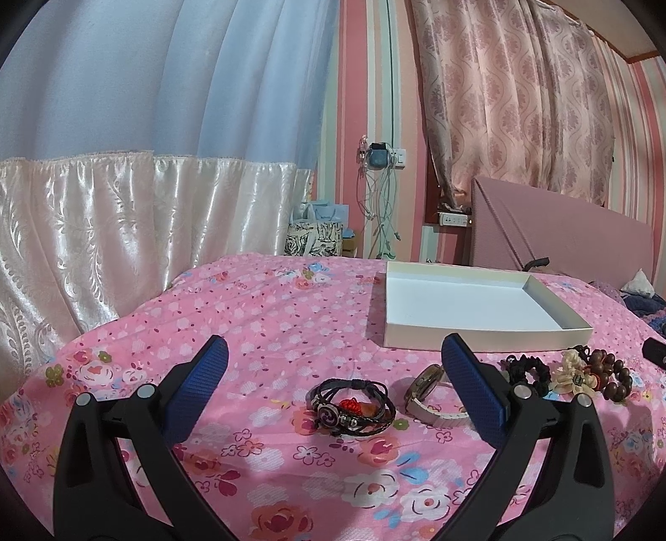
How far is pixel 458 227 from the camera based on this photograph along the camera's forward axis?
1.19 m

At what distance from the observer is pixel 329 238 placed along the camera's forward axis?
89.1 centimetres

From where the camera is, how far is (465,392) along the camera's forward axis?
0.259 ft

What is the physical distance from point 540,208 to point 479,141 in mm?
476

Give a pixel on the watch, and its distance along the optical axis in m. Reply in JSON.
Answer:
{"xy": [430, 394], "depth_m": 0.215}

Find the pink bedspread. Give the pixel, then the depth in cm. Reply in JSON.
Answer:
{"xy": [257, 316], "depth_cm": 33.7}

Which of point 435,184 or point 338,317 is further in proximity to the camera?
point 435,184

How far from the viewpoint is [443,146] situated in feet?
3.33

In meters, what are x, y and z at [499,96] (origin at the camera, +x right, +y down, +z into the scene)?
(0.848, -0.878, 0.895)

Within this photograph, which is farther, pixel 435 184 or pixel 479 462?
pixel 435 184

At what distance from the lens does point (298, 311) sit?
0.37 m

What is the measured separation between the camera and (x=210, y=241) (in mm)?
558

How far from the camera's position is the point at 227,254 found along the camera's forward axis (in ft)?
2.13

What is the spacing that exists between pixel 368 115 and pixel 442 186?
493 millimetres

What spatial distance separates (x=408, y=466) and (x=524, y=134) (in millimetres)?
1506

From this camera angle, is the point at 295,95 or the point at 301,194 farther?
the point at 301,194

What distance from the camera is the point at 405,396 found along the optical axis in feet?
0.66

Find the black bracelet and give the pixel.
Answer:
(351, 407)

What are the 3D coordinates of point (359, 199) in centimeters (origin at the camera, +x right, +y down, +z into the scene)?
(12.8, -34.7, 123.0)

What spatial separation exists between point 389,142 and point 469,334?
1101 millimetres
